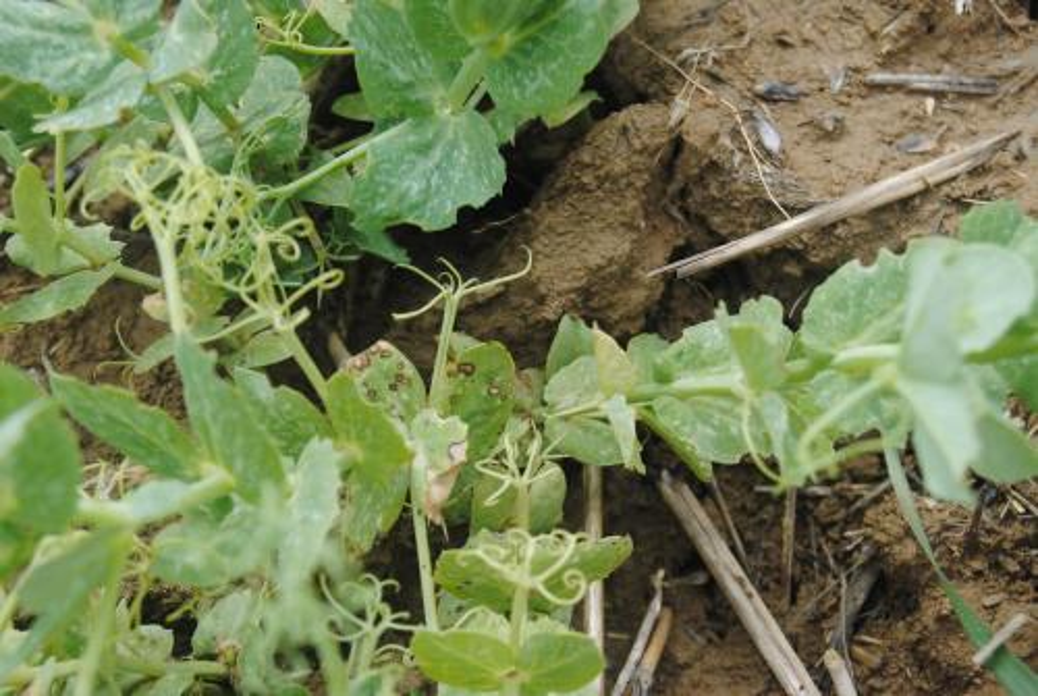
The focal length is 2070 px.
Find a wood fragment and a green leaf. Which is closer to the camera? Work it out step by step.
Wood fragment: pixel (845, 206), depth ≈ 56.1 cm
Green leaf: pixel (544, 557), depth ≈ 47.5 cm
Comparison: 47.5 < 56.1
Answer: green leaf
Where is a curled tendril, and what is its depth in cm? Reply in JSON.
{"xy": [221, 231], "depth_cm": 51.0}
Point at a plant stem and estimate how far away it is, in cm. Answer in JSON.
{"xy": [424, 553], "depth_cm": 49.9}
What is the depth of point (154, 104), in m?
0.52
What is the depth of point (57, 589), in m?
0.41
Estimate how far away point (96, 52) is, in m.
0.51
